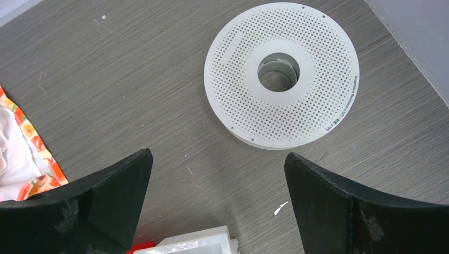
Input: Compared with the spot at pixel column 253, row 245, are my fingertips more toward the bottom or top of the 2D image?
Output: The fingertips are nearer the top of the 2D image than the spot at pixel column 253, row 245.
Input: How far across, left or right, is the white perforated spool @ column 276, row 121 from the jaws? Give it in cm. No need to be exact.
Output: 7 centimeters to the right, roughly.
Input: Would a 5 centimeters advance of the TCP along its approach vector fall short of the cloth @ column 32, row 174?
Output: yes
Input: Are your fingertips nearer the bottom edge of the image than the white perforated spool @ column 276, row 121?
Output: Yes.
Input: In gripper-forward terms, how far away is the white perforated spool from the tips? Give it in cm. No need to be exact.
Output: It's 11 centimeters.
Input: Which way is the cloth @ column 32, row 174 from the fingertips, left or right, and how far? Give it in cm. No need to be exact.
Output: 33 centimeters to the left or so.
